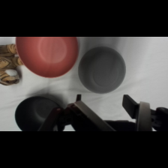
From the look of it, the grey bowl located at (101,69) is 10.9 inches from the camera.
The distance from the camera to the spot at pixel (154,85) is 14.7 inches.
The z-distance from the camera to the spot at pixel (130,83) is 14.3 inches.
From the look of it, the spot at pixel (92,104) is 14.8 inches from the camera.
From where the picture was taken, the spot at pixel (1,82) is about 11.3 inches away.
Between the grey bowl located at (101,69) and the spot at pixel (1,82), the distance is 12.5 inches.
